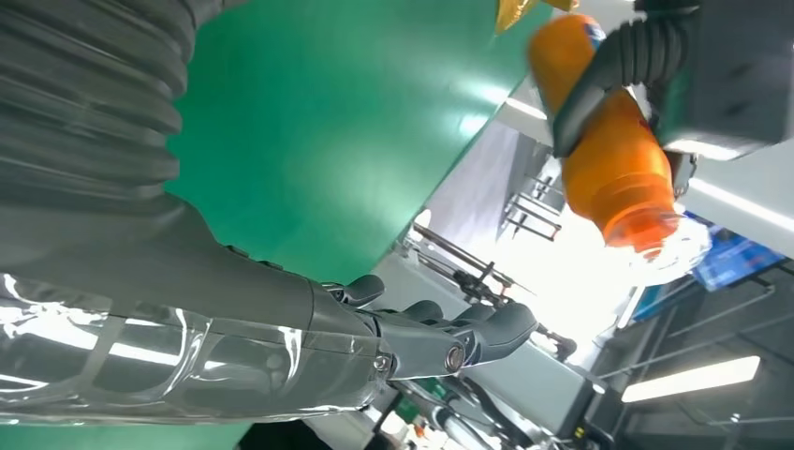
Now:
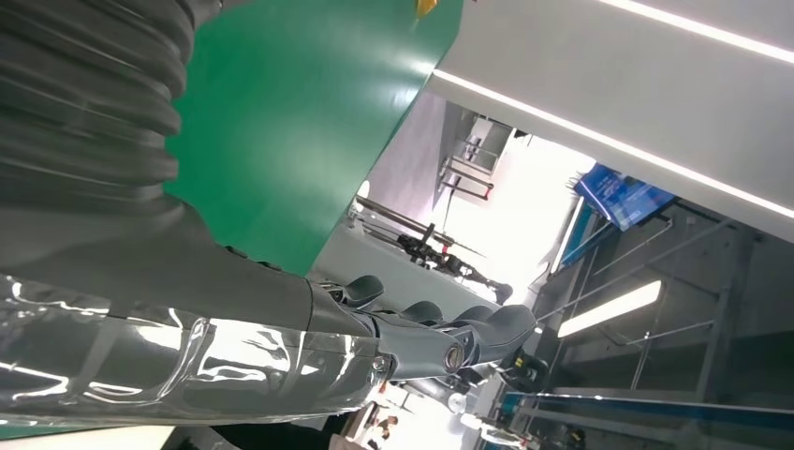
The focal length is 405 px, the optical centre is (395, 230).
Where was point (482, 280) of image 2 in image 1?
[543, 331]
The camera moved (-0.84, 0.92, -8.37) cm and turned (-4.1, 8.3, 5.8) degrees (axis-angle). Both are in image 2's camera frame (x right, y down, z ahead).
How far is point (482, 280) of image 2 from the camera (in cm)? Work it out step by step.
Same point in image 1: (543, 331)
Lens distortion: small
With the camera's turn undone = (543, 331) rotated by (4.1, -8.3, -5.8) degrees = (485, 286)
Parallax in y = 286 - 280 = 6 px, too small to triangulate
Estimated depth ≈ 143.6 cm
